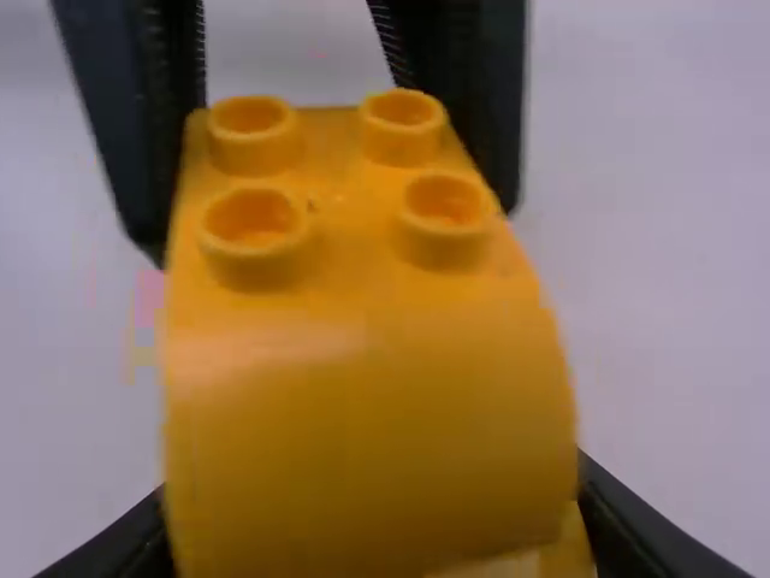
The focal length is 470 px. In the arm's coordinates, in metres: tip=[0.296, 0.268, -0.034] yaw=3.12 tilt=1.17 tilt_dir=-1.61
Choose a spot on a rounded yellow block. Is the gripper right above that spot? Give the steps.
Rounded yellow block: at (361, 408)
Going straight down, the gripper lands at: (389, 467)
Gap right in the picture ~ -0.004 m
Gap up in the picture ~ -0.019 m (measured in the arm's xy plane; from this camera angle, the point appears above the landing spot)
Picture right, in the arm's axes = (cos(yaw), sin(yaw)) = (cos(3.12), sin(3.12)) = (-1.000, 0.022)
Picture up, in the arm's axes = (-sin(yaw), cos(yaw)) = (-0.022, -1.000)
Move = gap right * picture right + gap up * picture up = -0.004 * (-1.000, 0.022) + (-0.019) * (-0.022, -1.000) = (0.004, 0.019) m
Goal = tip + move = (0.296, 0.268) + (0.004, 0.019) = (0.300, 0.287) m
Length of the move = sqrt(0.004**2 + 0.019**2) = 0.019 m
Lined up (within 0.02 m)? 0.019 < 0.02, so yes
